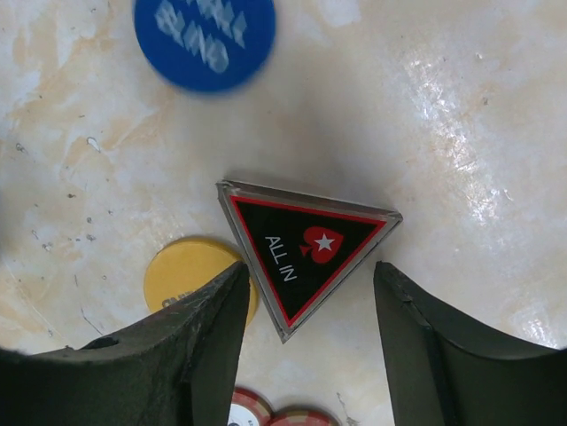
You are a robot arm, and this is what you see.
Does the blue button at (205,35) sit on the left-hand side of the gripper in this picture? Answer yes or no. yes
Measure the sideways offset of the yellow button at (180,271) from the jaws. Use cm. left 5.5 centimeters
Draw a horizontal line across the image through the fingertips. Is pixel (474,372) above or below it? below
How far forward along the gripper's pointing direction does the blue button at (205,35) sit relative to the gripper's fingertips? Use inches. 1.9 inches
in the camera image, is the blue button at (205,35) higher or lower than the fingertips higher
